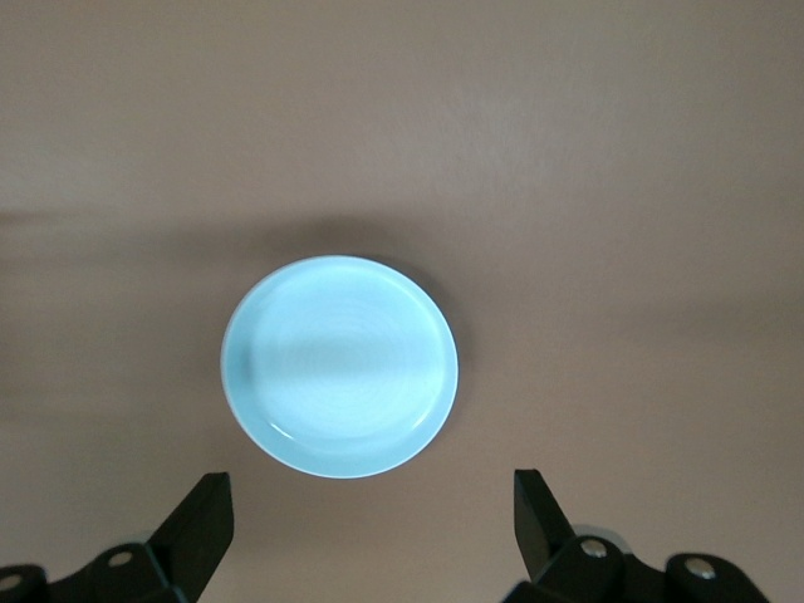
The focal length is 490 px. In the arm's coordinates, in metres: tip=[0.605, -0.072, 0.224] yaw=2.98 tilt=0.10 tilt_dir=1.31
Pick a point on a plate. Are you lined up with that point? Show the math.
Plate: at (339, 357)
Going straight down, the gripper lands at: (391, 318)
Offset right in the image ≈ -0.042 m
Offset up in the image ≈ -0.032 m
Image right, in the arm's axes = (cos(yaw), sin(yaw)) = (cos(2.98), sin(2.98)) = (-0.987, 0.161)
Image up, in the arm's axes = (-sin(yaw), cos(yaw)) = (-0.161, -0.987)
Move = offset right × image right + offset up × image up = -0.042 × (-0.987, 0.161) + (-0.032) × (-0.161, -0.987) = (0.047, 0.025) m
Goal = tip + move = (0.605, -0.072) + (0.047, 0.025) = (0.652, -0.047) m
Distance to move = √(0.047² + 0.025²) = 0.053 m
Lined up (within 0.02 m)? 0.053 ≥ 0.02, so no
